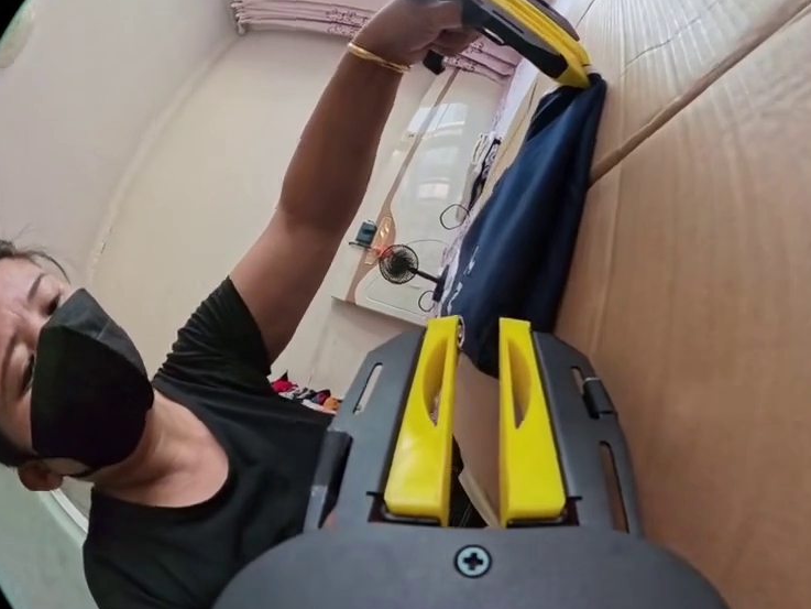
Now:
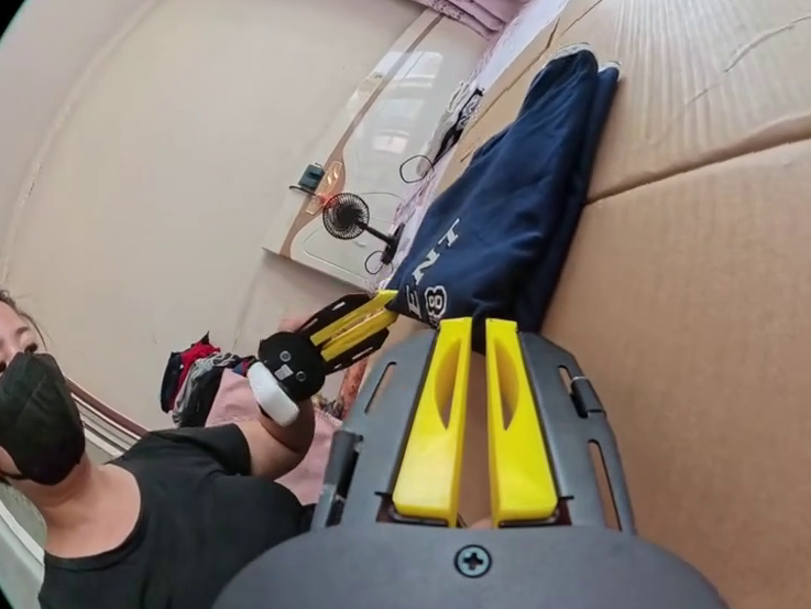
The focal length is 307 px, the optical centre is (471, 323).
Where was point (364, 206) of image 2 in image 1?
[413, 254]
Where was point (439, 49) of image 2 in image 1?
[462, 98]
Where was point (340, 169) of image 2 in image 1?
[390, 223]
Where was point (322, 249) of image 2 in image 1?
[383, 294]
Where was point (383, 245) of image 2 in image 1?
[433, 285]
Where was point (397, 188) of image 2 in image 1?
[441, 235]
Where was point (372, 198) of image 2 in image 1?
[421, 246]
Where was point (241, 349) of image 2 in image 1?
[316, 384]
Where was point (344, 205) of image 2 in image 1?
[397, 255]
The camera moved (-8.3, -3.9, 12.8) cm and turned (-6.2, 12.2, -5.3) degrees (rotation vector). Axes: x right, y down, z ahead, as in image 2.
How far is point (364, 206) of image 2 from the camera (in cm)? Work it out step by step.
Same point in image 1: (413, 254)
Lens distortion: too large to triangulate
Estimated depth ≈ 103.4 cm
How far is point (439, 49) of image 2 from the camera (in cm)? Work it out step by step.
Same point in image 1: (462, 98)
Lens distortion: too large to triangulate
Estimated depth ≈ 143.2 cm
